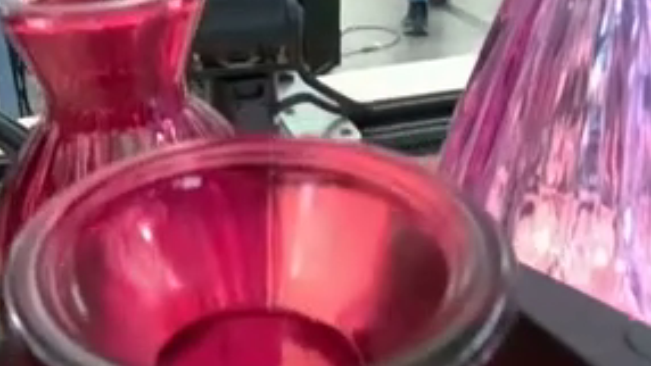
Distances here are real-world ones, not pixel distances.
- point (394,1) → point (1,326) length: 356.2 cm
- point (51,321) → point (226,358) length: 3.0 cm
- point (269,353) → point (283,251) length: 1.3 cm
